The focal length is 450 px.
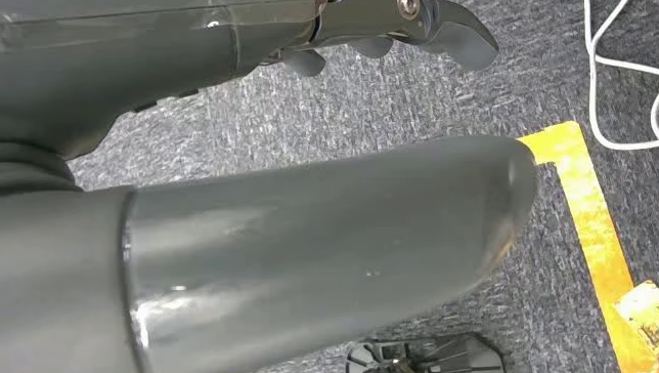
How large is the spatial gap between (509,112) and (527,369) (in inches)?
10.82

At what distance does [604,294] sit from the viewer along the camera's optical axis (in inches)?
16.61

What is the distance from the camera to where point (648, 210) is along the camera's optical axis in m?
0.41

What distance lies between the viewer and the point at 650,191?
407 mm

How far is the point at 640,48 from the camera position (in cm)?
41.7

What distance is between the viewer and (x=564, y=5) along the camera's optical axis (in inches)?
17.83

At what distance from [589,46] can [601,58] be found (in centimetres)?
1.8

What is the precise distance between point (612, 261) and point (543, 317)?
8.9 centimetres

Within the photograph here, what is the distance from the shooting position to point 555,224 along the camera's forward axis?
1.474 feet

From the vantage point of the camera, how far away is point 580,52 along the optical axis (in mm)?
441

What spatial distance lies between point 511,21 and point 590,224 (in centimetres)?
24.0

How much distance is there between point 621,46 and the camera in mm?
425

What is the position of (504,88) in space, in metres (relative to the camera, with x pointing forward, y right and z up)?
(0.476, 0.196, 0.109)

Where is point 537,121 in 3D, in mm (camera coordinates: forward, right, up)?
(458, 225, 70)

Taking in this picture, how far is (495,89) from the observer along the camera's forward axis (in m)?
0.48

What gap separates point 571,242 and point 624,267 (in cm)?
5.3

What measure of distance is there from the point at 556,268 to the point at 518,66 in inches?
8.78

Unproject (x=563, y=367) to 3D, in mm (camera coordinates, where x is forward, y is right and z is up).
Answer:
(436, 239, -185)
